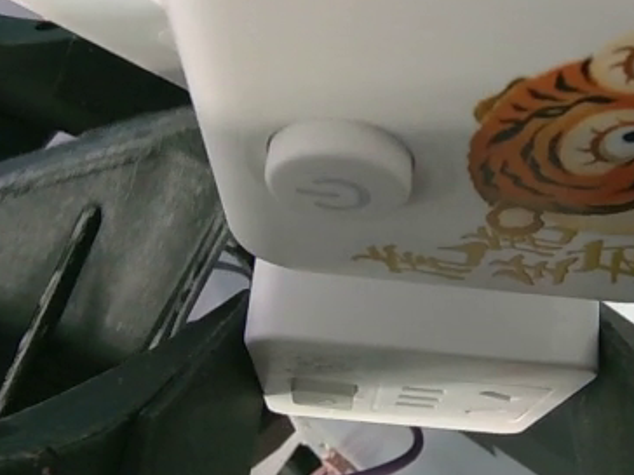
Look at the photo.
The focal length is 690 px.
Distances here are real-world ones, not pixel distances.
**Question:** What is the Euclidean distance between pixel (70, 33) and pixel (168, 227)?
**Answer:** 8.6 cm

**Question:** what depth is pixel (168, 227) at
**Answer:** 13.3 cm

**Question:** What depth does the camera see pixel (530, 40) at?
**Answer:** 5.0 cm

